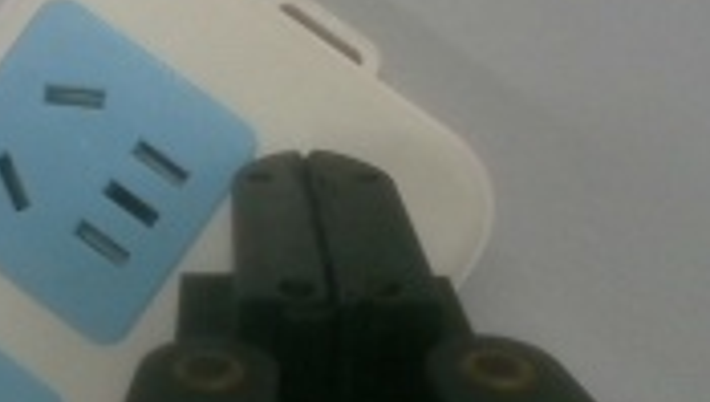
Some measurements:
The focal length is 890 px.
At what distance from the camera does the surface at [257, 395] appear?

Somewhere near 68mm.

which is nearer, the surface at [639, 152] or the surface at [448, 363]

The nearer one is the surface at [448, 363].

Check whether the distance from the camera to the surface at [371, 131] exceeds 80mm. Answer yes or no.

yes

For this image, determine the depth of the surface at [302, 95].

Close to 115mm.

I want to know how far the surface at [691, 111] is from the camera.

Its depth is about 152mm.

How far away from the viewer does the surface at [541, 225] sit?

Close to 149mm.

